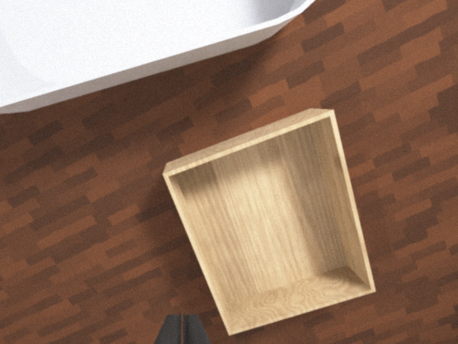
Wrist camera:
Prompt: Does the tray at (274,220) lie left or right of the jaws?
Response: Right.

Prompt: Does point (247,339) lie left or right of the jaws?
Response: Right.

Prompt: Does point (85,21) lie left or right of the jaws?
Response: Left.

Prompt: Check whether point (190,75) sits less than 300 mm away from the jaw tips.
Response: Yes.

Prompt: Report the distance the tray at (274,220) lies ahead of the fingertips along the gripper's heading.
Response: Approx. 16.2 cm.

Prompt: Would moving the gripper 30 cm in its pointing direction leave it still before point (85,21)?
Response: No.

